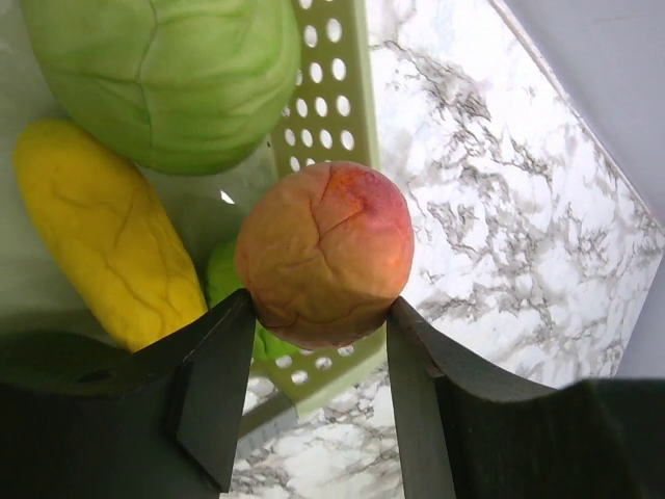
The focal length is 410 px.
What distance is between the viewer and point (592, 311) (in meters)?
0.628

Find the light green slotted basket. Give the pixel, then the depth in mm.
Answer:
(317,115), 191 mm

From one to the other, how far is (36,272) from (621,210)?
2.305 feet

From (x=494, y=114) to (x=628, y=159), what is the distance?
0.304m

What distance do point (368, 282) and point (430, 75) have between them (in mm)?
235

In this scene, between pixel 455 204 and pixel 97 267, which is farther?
pixel 455 204

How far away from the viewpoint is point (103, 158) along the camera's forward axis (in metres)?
0.153

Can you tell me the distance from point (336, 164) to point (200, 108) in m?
0.045

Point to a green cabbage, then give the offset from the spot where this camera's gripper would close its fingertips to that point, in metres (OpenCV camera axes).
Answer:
(167, 73), offset (-0.039, -0.068, -0.039)

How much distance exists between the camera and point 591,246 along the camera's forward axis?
1.844ft

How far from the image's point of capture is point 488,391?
64mm

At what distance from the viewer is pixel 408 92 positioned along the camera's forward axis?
0.291m

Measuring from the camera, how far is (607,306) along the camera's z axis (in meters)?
0.666

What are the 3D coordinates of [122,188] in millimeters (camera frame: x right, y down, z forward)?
(-83, -26, 157)

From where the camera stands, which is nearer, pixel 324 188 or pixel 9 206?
pixel 324 188

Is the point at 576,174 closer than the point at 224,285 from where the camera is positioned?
No

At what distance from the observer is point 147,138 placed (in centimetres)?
12.6

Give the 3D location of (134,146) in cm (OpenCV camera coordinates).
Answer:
(-6.5, -3.5, 13.1)

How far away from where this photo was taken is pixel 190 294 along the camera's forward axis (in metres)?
0.185
